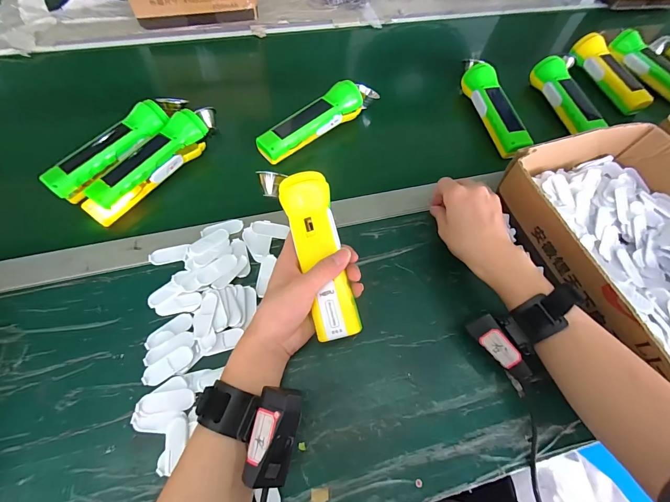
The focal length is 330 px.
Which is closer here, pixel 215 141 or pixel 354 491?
pixel 354 491

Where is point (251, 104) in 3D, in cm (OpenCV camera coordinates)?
(-18.4, -32.3, 72.8)

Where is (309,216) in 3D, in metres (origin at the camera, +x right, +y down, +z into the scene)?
(-0.025, -0.034, 0.326)

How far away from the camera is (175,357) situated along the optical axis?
0.33 m

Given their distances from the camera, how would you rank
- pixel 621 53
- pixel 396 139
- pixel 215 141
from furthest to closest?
pixel 396 139 → pixel 621 53 → pixel 215 141

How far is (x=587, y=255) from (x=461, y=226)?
126mm

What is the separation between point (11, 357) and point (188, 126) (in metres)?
0.32

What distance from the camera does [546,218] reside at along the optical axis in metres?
0.37

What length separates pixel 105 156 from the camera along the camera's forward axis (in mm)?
427

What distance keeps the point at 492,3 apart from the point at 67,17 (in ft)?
2.81

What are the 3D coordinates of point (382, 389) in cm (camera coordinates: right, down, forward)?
(5.0, 14.3, 34.1)

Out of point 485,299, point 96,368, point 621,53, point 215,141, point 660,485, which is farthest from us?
point 621,53

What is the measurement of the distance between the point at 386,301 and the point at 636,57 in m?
0.68

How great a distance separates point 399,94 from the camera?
0.96 metres

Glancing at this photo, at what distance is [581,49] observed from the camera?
0.60 metres

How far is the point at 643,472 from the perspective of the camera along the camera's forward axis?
0.26m

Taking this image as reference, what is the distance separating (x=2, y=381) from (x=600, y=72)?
95.1 cm

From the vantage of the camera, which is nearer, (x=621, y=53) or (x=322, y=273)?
(x=322, y=273)

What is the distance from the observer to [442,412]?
0.33 meters

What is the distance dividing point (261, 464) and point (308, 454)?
0.08 meters

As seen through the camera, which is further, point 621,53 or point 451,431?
point 621,53

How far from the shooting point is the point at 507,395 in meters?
0.35

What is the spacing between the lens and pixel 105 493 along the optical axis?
0.29 metres
